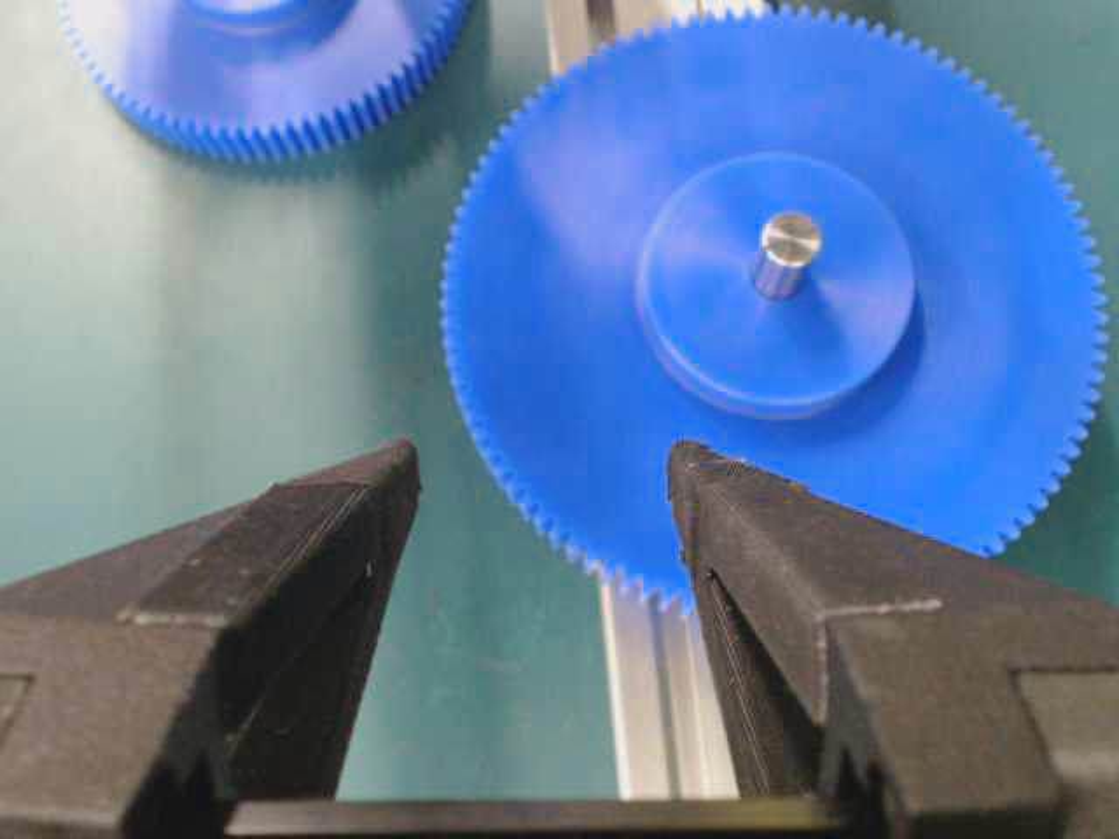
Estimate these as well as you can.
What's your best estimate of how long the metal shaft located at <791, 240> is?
2.0 cm
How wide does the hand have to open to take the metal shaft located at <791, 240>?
1.1 cm
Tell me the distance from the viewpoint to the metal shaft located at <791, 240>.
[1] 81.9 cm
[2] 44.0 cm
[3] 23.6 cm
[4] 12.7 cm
[3] 23.6 cm
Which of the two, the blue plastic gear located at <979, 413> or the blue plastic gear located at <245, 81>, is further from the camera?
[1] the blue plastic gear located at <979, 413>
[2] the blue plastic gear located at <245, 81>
[2] the blue plastic gear located at <245, 81>
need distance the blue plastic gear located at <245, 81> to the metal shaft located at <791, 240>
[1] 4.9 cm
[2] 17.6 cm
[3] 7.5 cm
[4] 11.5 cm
[2] 17.6 cm
